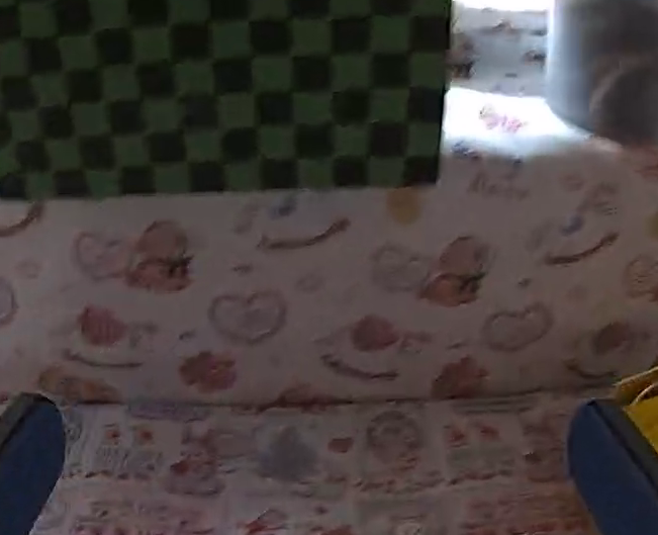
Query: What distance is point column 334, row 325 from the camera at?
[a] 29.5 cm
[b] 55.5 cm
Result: [a]
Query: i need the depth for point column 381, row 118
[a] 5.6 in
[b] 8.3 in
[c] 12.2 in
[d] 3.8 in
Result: [b]
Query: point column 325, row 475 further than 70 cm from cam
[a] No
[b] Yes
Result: [a]
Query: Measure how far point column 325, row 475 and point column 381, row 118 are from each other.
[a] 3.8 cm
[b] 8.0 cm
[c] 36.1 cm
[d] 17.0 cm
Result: [d]
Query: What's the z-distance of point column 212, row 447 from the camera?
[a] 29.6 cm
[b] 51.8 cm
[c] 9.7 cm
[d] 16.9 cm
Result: [a]
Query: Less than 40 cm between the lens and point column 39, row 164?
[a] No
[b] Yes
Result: [b]
